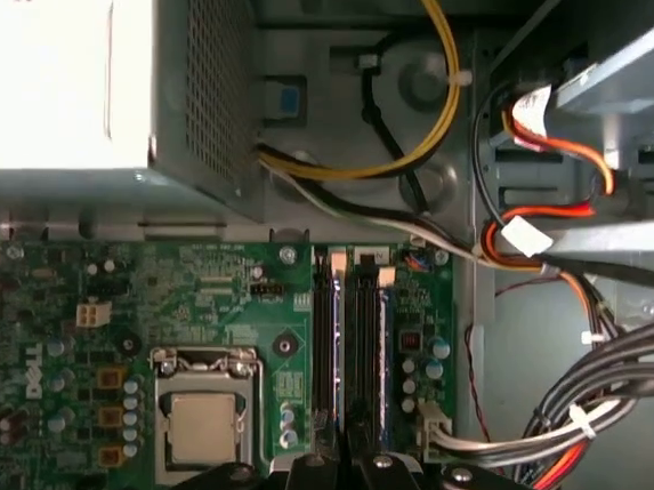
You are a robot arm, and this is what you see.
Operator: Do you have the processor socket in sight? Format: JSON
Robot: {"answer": true}
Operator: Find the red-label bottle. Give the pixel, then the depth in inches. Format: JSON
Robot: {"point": null, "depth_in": null}
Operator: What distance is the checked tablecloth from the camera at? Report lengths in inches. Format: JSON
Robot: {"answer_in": null}
